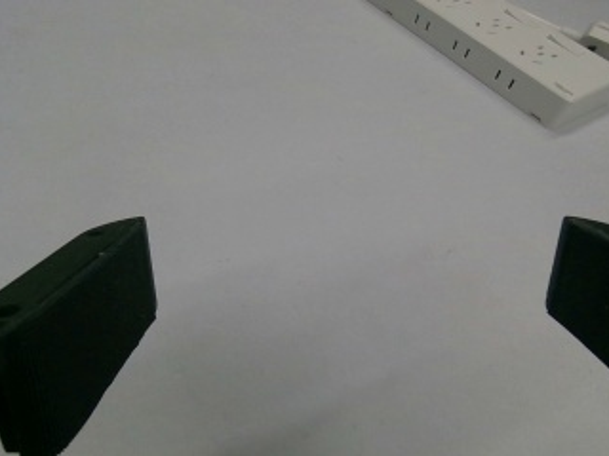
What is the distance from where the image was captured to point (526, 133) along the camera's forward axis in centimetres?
26.9

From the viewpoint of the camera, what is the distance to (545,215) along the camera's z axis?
22.3 centimetres

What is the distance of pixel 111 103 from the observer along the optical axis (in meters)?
0.231

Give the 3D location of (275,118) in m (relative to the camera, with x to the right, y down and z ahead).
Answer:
(-0.017, -0.064, 0.242)

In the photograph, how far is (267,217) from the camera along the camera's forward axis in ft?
0.645

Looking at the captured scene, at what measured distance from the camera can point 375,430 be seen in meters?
0.144

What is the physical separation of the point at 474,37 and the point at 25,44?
29.6cm

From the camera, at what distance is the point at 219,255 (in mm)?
180

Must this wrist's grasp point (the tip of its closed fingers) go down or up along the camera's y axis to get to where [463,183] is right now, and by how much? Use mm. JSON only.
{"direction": "up", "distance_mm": 27}

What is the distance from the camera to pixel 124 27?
0.916ft

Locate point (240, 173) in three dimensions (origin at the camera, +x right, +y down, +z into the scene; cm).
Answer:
(-3.2, -2.7, 21.1)

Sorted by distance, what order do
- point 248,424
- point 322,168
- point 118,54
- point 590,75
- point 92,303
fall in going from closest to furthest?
point 92,303 → point 248,424 → point 322,168 → point 118,54 → point 590,75

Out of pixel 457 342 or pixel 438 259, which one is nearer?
pixel 457 342

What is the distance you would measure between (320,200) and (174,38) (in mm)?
163

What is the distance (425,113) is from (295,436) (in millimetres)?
210

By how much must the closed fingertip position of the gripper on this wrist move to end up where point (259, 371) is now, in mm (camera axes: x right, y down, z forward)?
(-31, 51, 41)

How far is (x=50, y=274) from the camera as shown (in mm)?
69

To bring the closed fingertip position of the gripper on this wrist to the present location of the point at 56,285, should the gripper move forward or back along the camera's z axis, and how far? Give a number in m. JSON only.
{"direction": "back", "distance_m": 0.046}

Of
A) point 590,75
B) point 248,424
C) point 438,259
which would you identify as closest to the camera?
point 248,424

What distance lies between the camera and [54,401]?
0.062 meters

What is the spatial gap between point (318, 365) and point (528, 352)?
3.57 inches

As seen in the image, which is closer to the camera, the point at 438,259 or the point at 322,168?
the point at 438,259

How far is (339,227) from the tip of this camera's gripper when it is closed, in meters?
0.087

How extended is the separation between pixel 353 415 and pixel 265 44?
0.811ft

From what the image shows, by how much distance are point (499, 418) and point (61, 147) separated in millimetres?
229

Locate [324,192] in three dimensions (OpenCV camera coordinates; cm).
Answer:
(1.0, -1.8, 21.1)

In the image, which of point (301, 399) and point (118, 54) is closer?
point (301, 399)
